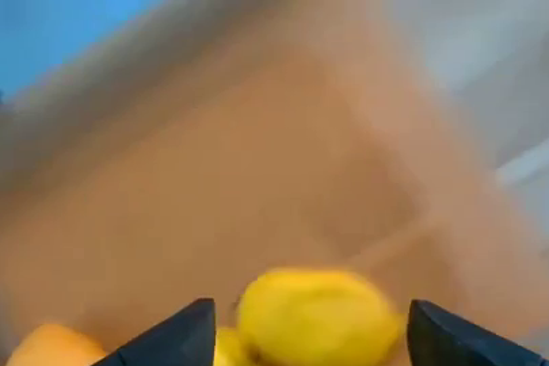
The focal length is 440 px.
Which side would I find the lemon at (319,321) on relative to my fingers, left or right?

Right.

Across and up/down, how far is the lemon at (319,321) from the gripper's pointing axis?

0.014m right, 0.038m down.

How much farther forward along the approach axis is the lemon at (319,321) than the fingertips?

0.067m.

